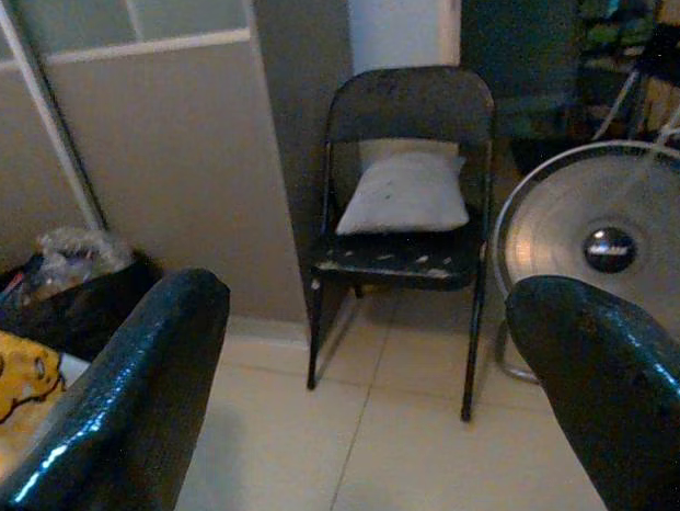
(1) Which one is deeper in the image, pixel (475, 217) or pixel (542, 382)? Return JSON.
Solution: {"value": "pixel (475, 217)"}
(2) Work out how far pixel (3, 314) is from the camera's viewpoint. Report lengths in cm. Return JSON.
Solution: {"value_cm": 104}
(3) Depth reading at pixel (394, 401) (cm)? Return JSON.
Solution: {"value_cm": 106}
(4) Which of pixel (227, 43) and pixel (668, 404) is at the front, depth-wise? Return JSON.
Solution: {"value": "pixel (668, 404)"}
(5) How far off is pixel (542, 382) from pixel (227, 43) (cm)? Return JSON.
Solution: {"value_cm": 100}
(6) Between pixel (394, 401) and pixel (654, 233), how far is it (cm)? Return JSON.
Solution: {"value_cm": 66}
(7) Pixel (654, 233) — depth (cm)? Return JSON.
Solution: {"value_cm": 89}
